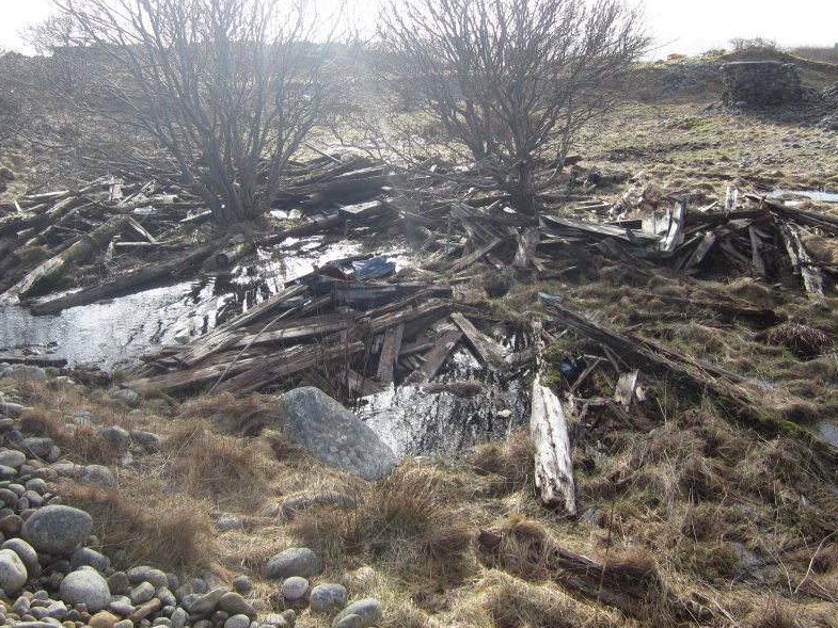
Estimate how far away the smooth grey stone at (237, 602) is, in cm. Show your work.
Edges: (220, 597), (256, 615)
True size ≈ 20.0 cm
Apparent size = √((256 - 220)² + (615 - 597)²) = 40 px
Focal length ≈ 630 px
Distance = focal length × true size / apparent size = 630 × 20.0 / 40 = 315.0 cm
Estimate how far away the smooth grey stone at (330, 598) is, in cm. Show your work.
Edges: (308, 598), (347, 598)
True size ≈ 20.4 cm
Apparent size = 347 - 308 = 39 px
Distance = focal length × true size / apparent size = 630 × 20.4 / 39 = 329.5 cm
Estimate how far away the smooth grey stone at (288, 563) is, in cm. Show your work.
Edges: (266, 564), (318, 561)
True size ≈ 30.0 cm
Apparent size = √((318 - 266)² + (564 - 561)²) = 52 px
Distance = focal length × true size / apparent size = 630 × 30.0 / 52 = 363.5 cm
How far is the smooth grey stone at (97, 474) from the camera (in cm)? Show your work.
Edges: (81, 471), (115, 480)
True size ≈ 22.6 cm
Apparent size = √((115 - 81)² + (480 - 471)²) = 35 px
Distance = focal length × true size / apparent size = 630 × 22.6 / 35 = 406.8 cm
